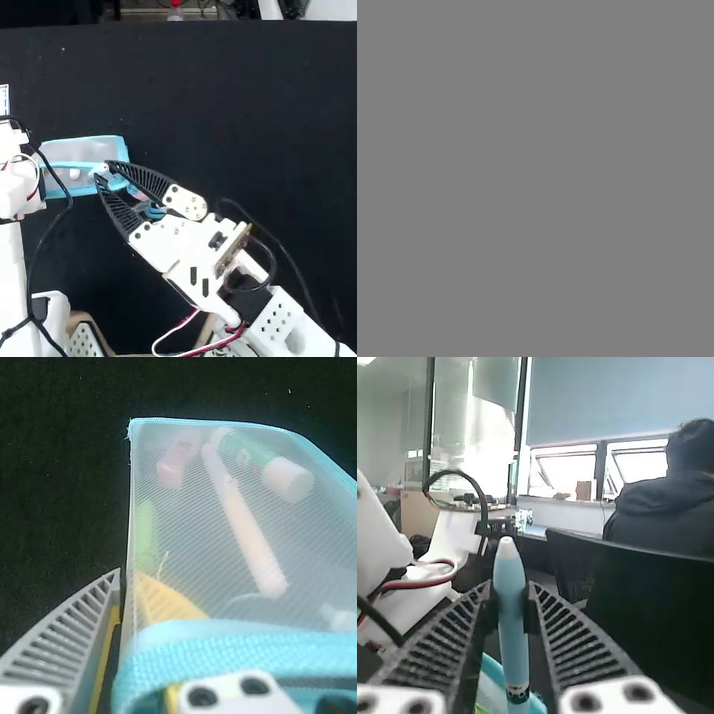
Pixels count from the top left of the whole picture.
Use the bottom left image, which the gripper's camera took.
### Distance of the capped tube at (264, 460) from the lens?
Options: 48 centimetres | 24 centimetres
24 centimetres

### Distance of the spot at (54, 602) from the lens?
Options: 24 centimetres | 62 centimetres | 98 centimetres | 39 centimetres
24 centimetres

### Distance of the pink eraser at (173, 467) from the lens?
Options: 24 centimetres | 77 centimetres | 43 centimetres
24 centimetres

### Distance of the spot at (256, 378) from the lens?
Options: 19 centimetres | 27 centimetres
27 centimetres

